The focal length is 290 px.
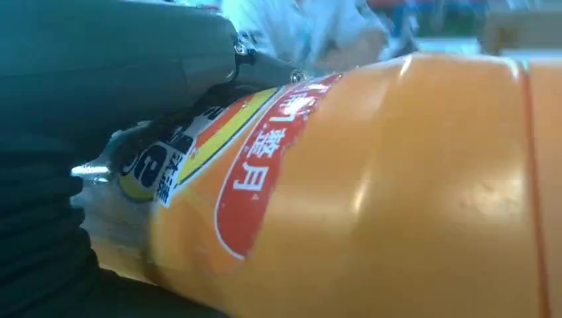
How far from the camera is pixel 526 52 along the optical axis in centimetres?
77.6
